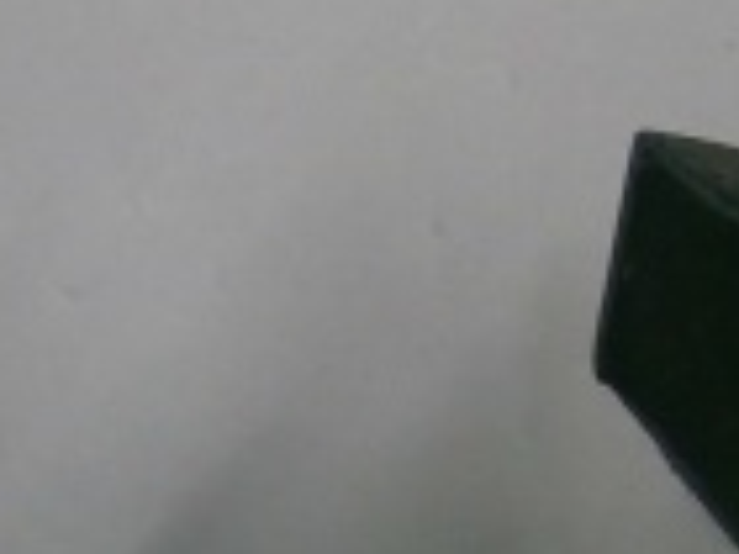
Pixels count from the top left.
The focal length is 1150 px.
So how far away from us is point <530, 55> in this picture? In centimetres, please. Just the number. 15.2
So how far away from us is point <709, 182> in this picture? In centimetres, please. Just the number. 9.9
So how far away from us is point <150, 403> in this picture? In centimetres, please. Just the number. 13.2
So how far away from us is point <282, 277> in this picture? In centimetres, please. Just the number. 13.9
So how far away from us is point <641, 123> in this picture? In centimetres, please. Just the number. 14.5
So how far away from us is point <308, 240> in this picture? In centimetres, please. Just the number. 14.1
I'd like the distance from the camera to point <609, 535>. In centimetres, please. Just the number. 12.0
